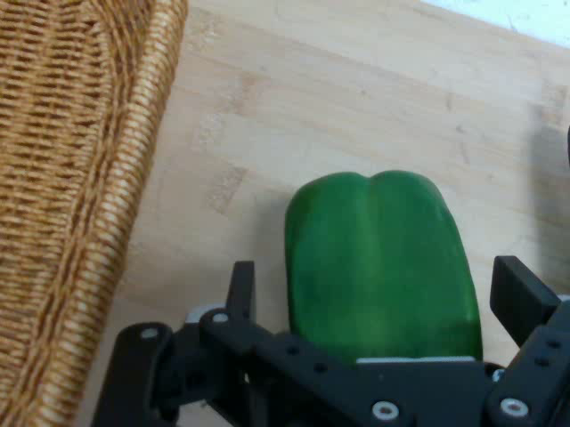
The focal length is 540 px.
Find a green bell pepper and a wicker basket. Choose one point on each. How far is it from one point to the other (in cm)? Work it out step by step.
Green bell pepper: at (378, 258), depth ≈ 17.5 cm
Wicker basket: at (72, 178), depth ≈ 23.3 cm
Offset in the image plane ≈ 12.5 cm
Depth offset = 23.3 − 17.5 = 5.8 cm
Total distance = √(offset in the image plane² + depth offset²) = √(12.5² + 5.8²) = 13.8 cm
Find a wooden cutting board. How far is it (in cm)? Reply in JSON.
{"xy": [312, 107], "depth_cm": 25.3}
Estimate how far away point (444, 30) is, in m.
0.268
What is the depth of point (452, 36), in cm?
26.7
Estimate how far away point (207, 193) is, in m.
0.237
